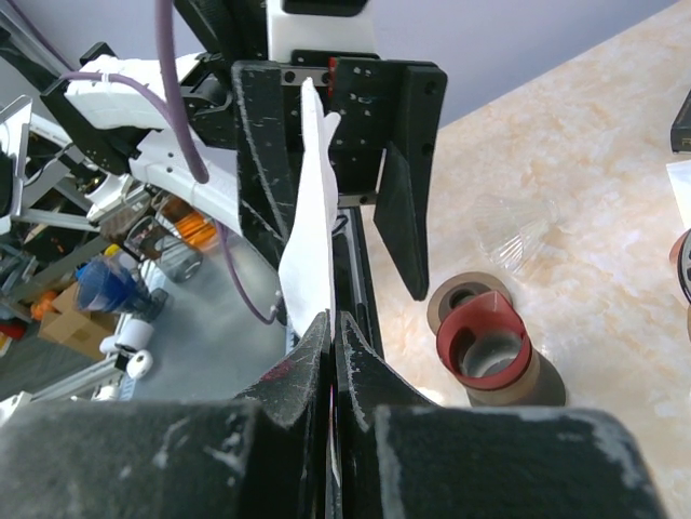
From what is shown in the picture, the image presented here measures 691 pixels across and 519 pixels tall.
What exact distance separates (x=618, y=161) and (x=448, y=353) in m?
0.357

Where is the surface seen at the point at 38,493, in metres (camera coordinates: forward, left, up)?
(0.029, 0.022, -0.016)

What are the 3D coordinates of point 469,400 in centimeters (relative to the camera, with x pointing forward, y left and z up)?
(44.7, -13.1, -14.6)

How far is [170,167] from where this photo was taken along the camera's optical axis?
512mm

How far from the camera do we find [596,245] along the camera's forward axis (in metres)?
0.472

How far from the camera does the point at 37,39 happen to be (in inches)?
25.79

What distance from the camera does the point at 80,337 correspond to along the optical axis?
208.9 centimetres

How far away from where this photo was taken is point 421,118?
0.226m

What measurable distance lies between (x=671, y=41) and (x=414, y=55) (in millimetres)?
366

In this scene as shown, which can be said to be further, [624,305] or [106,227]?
[106,227]

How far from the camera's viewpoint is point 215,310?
771mm

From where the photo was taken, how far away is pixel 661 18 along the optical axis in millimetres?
627

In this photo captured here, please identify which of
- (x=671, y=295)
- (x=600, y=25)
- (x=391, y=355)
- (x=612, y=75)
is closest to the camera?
(x=671, y=295)

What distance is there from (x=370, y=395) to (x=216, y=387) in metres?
0.629

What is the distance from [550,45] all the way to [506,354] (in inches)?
23.47

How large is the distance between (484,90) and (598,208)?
1.206 feet

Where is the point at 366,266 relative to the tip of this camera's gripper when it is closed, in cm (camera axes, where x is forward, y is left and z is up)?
(49.7, -3.6, 1.5)

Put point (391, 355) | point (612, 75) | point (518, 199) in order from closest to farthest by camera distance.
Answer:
point (391, 355) → point (518, 199) → point (612, 75)

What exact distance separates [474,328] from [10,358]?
4036 mm

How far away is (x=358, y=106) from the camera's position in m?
0.229

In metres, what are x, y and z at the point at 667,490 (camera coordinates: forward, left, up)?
(0.326, -0.251, -0.177)

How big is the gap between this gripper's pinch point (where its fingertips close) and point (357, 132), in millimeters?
130

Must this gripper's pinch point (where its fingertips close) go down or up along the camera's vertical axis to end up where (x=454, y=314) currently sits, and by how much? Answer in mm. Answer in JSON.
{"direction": "down", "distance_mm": 24}

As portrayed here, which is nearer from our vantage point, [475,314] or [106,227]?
[475,314]

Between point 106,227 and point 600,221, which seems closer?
point 600,221

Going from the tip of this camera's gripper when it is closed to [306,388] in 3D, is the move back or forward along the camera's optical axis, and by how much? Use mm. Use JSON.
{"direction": "back", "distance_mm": 67}

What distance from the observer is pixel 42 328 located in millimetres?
2037
